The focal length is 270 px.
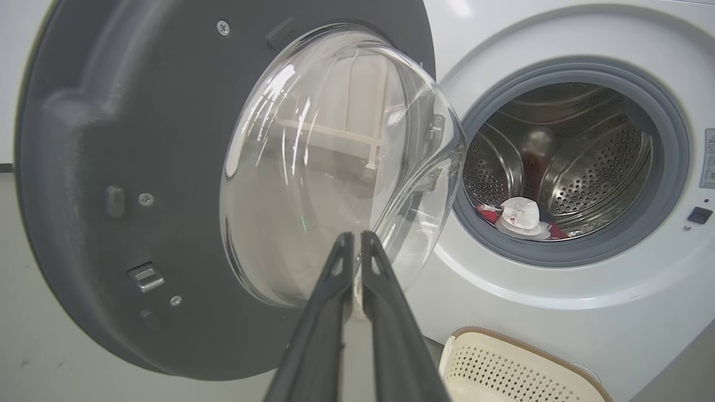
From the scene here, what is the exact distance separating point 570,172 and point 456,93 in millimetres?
490

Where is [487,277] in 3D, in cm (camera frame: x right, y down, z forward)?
(26.8, 12.7, 55.9)

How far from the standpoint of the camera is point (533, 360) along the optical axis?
0.540m

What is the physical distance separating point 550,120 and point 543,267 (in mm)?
425

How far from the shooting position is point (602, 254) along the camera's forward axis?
1.457 feet

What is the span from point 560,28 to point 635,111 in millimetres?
173

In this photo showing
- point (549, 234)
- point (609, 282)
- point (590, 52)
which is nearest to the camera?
point (590, 52)

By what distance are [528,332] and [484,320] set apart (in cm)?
8.3

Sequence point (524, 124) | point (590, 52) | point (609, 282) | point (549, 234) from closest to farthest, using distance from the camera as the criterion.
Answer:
point (590, 52) → point (609, 282) → point (549, 234) → point (524, 124)

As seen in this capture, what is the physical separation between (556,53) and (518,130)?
40.3 cm

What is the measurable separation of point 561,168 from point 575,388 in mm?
532

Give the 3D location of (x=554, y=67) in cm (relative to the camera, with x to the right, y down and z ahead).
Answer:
(29.0, -22.1, 38.8)

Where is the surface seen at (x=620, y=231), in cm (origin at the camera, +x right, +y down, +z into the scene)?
(42.5, 2.6, 42.3)

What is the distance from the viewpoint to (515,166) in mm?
787

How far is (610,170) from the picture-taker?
2.181 ft

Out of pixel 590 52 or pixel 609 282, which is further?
pixel 609 282

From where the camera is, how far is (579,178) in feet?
2.354

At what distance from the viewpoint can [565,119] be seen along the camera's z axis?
0.672 meters

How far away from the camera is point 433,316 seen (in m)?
0.645

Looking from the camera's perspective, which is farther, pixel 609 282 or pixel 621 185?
pixel 621 185

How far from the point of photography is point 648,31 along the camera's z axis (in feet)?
1.062

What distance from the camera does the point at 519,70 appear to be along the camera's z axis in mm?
411

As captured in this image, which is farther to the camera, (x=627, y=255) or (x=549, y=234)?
(x=549, y=234)
